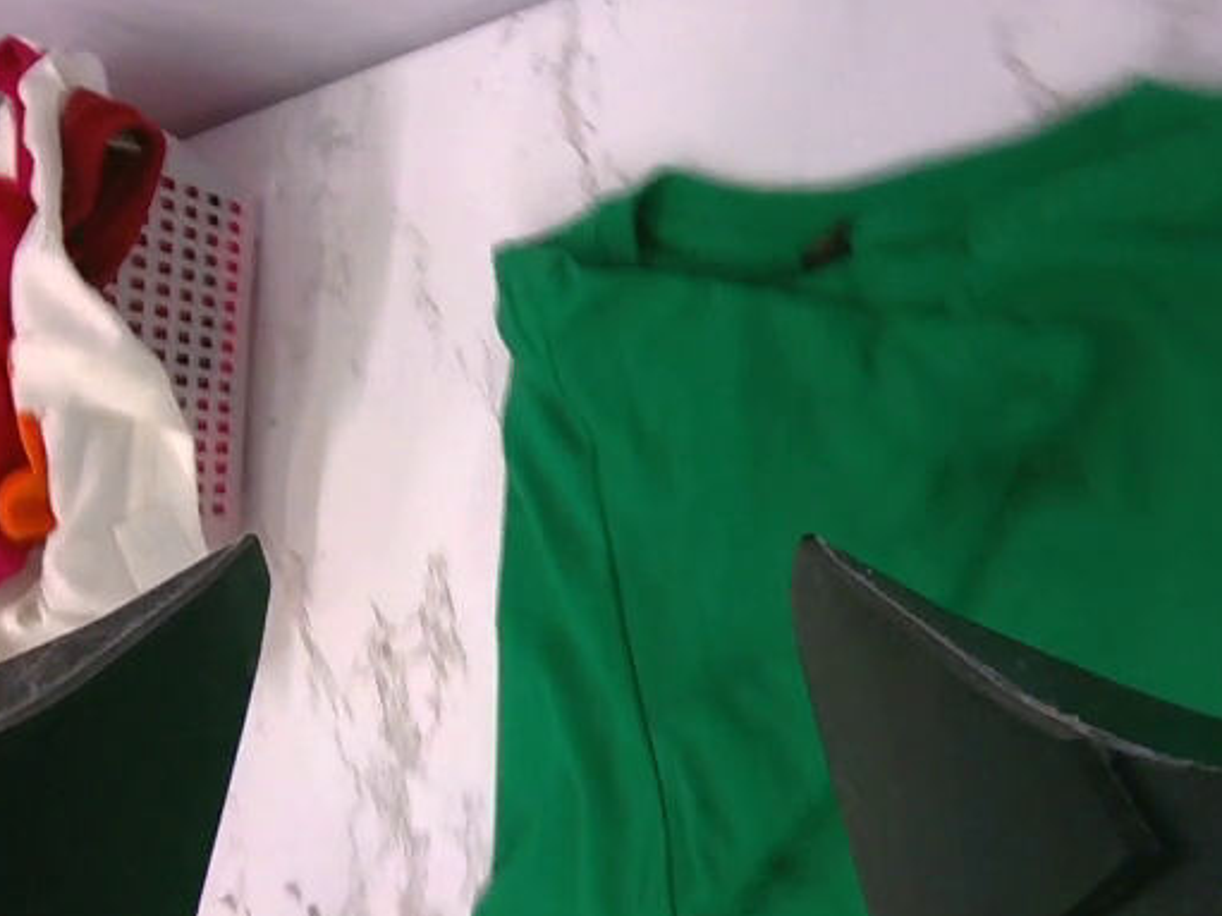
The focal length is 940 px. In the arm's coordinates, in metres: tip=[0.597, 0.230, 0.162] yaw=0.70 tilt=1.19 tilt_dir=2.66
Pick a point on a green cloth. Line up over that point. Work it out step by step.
Green cloth: at (1012, 400)
Where the gripper would land: (892, 575)
Error right in the image ≈ 0.035 m
Error up in the image ≈ 0.042 m
Image right, in the arm's axes = (cos(yaw), sin(yaw)) = (cos(0.70), sin(0.70)) = (0.765, 0.644)
Image up, in the arm's axes = (-sin(yaw), cos(yaw)) = (-0.644, 0.765)
Move = error right · image right + error up · image up = 0.035 · (0.765, 0.644) + 0.042 · (-0.644, 0.765) = (0.000, 0.055) m
New position = tip + move = (0.597, 0.230) + (0.000, 0.055) = (0.597, 0.285) m
Length of the move = √(0.000² + 0.055²) = 0.055 m
Lined up to begin with (within 0.02 m)? 0.055 ≥ 0.02, so no
